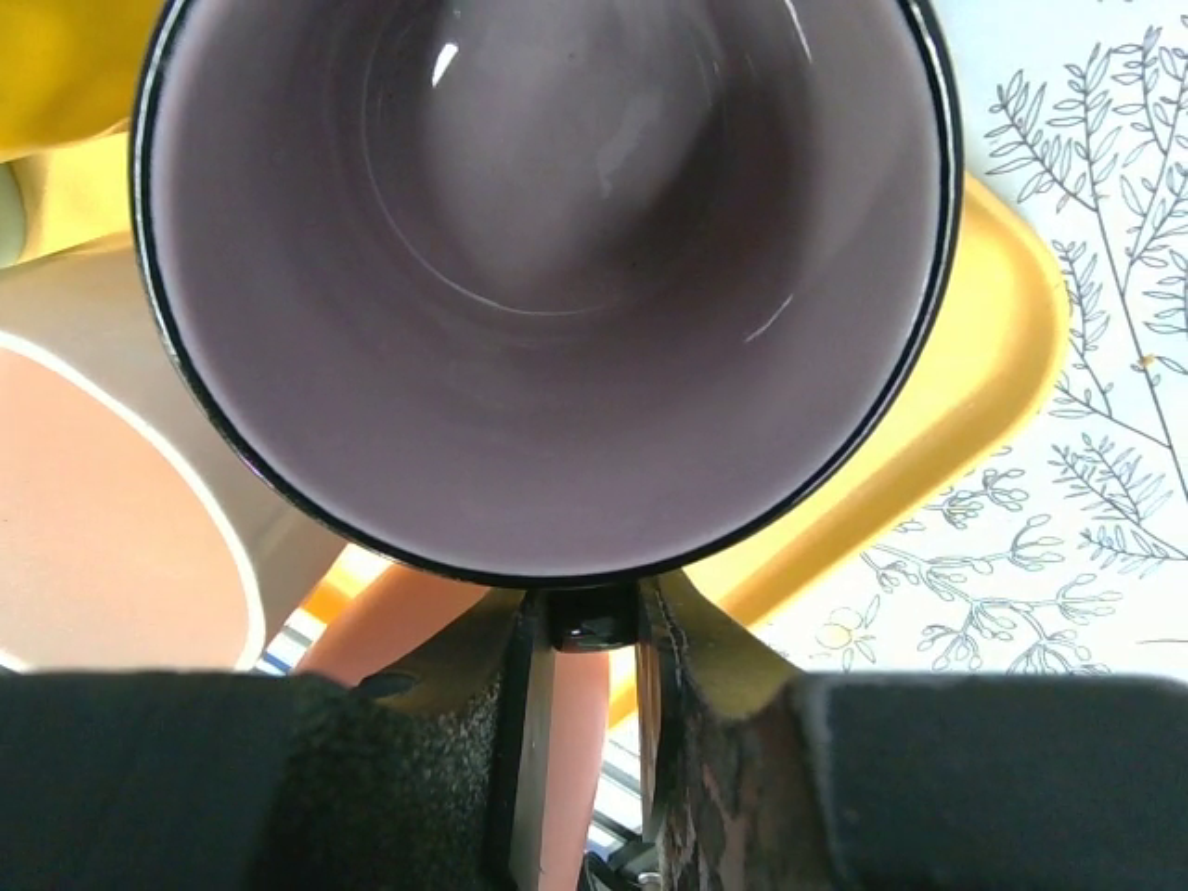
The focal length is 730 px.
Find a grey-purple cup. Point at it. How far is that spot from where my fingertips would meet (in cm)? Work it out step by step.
Where the fingertips would meet: pixel (597, 544), depth ≈ 14.9 cm
Grey-purple cup: pixel (541, 279), depth ≈ 14.9 cm
Ahead = object depth − fingertip depth = 14.9 − 14.9 = 0.0 cm
Right of the fingertips ≈ -1.1 cm
Down from the fingertips ≈ -5.4 cm
Total distance = √(ahead² + right² + down²) = √(0.0² + (-1.1)² + (-5.4)²) = 5.5 cm
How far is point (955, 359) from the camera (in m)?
0.166
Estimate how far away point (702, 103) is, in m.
0.133
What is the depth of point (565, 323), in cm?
14.6
